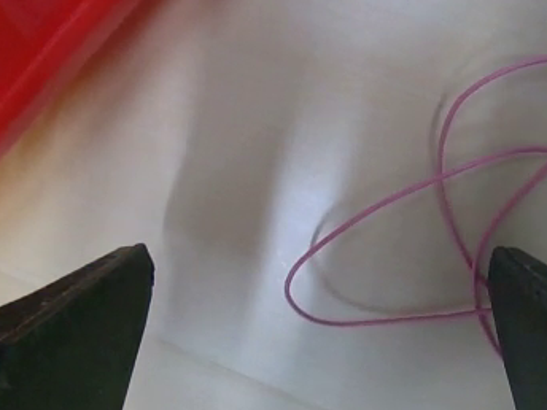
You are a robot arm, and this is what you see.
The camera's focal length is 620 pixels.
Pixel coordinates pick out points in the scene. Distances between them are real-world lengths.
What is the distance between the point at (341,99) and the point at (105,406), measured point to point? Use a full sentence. The segment joining the point at (341,99) and the point at (105,406) has a length of 83 millimetres.
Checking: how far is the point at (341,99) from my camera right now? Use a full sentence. The camera is separated from the point at (341,99) by 145 millimetres.
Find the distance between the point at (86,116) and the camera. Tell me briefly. The point at (86,116) sits 164 millimetres from the camera.
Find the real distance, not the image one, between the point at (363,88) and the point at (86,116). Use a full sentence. Between the point at (363,88) and the point at (86,116), the distance is 72 millimetres.
